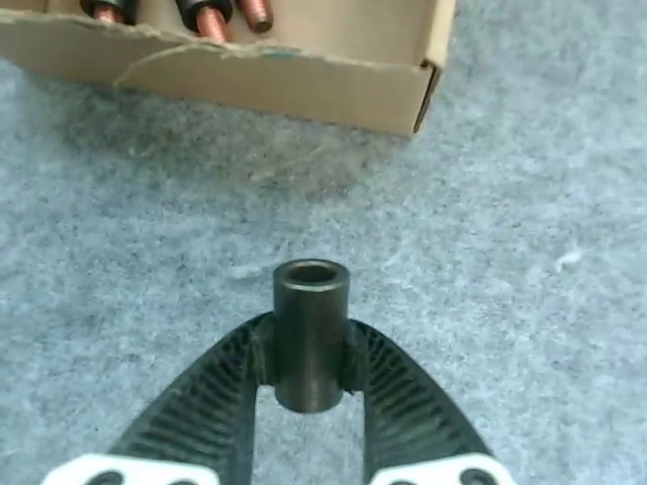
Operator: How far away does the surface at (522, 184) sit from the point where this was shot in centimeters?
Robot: roughly 16.2 cm
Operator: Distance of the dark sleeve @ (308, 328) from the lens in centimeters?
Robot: roughly 10.9 cm
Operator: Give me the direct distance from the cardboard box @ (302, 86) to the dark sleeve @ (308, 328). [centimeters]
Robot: roughly 7.3 cm
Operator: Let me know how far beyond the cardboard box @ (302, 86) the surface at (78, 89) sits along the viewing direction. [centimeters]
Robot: roughly 3.9 cm
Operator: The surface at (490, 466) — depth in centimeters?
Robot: roughly 7.7 cm
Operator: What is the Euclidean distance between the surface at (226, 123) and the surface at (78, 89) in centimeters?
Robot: roughly 6.0 cm
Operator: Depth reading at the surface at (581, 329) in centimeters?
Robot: roughly 15.6 cm
